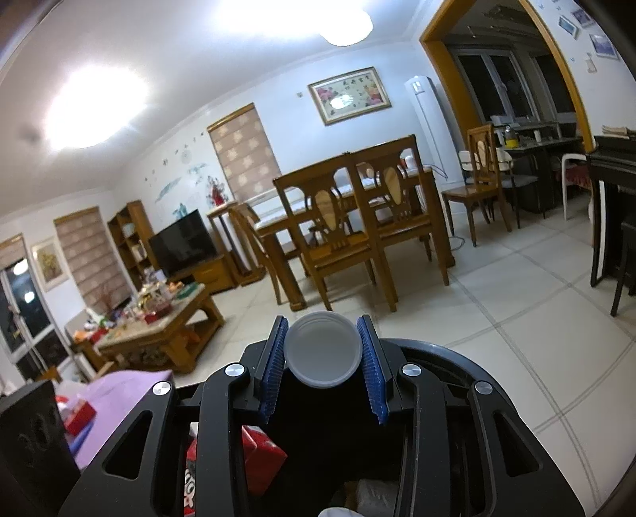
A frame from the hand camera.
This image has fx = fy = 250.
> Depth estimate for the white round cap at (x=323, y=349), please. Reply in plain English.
Around 0.11 m.
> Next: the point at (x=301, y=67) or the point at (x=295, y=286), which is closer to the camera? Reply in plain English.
It's the point at (x=295, y=286).
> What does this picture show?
A gripper with blue-tipped fingers holds a round whitish cap above a dark bin in a tiled living and dining room with wooden furniture, a television and a cluttered coffee table.
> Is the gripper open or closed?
The gripper is closed around an object.
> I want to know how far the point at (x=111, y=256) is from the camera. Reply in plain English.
3.39 m, roughly.
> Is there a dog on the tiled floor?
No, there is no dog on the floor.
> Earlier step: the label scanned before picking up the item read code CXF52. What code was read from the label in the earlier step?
The code read from the label was CXF52.
